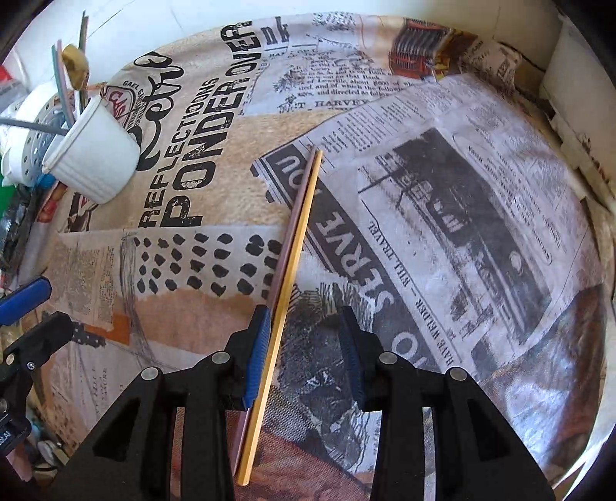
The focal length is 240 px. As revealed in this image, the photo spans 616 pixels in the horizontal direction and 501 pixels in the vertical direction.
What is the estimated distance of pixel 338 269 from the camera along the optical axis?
0.437 ft

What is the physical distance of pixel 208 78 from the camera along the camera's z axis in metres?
0.23

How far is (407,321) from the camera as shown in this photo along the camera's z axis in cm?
11.9

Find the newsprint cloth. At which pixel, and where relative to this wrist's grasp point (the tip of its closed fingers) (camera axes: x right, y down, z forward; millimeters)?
(443,193), offset (95, -78, 8)

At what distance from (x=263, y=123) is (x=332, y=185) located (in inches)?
3.51

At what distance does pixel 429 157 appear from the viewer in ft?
0.48

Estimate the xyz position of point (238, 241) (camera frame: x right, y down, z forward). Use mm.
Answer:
(-41, -9, 150)

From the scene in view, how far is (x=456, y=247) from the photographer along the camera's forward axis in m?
0.12

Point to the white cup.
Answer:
(92, 154)

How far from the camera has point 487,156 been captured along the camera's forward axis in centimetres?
14.1

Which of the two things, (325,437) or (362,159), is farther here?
(362,159)

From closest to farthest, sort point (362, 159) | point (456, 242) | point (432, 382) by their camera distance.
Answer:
point (432, 382) → point (456, 242) → point (362, 159)

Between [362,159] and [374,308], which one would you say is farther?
[362,159]

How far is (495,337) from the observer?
0.346 feet

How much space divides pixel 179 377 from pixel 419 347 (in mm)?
118

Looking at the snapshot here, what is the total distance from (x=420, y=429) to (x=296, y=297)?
9.8 centimetres

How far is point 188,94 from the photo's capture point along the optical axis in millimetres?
225

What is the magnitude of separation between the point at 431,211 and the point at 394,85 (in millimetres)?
148

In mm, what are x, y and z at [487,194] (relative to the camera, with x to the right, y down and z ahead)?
(138, -44, 132)
